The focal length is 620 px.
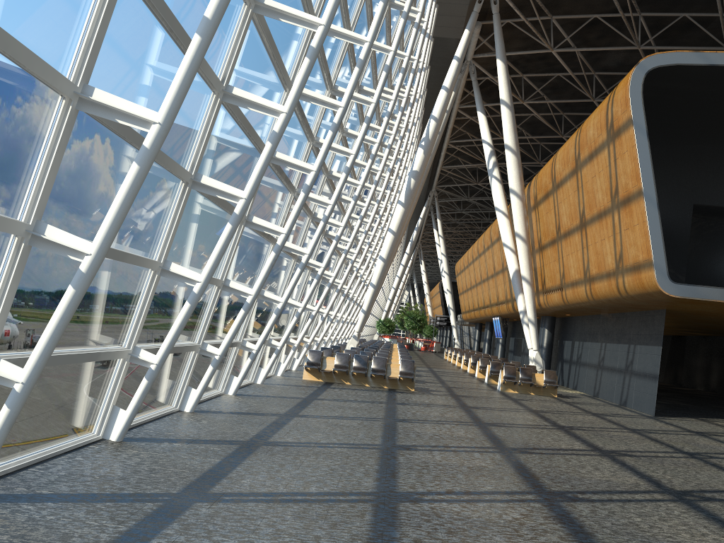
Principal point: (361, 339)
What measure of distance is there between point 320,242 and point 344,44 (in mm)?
6454

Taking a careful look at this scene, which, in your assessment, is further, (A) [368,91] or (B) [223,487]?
(A) [368,91]

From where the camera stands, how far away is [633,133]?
45.8ft

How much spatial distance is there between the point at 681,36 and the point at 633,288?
2338cm

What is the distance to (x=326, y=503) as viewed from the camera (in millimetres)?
5851

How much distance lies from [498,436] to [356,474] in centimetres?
458

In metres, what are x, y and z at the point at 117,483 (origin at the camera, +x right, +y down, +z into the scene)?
(-2.28, 1.34, 5.81)

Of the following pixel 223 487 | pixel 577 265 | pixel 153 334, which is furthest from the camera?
pixel 577 265

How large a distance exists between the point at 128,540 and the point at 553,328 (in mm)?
26257

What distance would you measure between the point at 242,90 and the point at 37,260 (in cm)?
350

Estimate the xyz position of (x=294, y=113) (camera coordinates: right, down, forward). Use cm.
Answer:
(-119, -399, 1101)

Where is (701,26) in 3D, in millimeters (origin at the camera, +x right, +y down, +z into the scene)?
(15589, -14347, 28602)

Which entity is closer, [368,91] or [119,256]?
[119,256]

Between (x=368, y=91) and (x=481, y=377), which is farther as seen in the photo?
(x=481, y=377)

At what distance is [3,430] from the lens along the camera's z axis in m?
4.85

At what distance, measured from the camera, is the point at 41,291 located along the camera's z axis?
540 centimetres

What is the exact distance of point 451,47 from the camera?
26.9m

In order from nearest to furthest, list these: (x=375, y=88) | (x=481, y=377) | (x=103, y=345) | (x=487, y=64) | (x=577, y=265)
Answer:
(x=103, y=345), (x=375, y=88), (x=577, y=265), (x=481, y=377), (x=487, y=64)

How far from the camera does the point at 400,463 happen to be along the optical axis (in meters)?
7.93

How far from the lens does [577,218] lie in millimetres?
18768

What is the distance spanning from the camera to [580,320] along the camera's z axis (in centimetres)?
2556

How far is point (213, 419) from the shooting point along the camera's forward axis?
978 cm

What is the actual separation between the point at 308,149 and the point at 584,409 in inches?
413
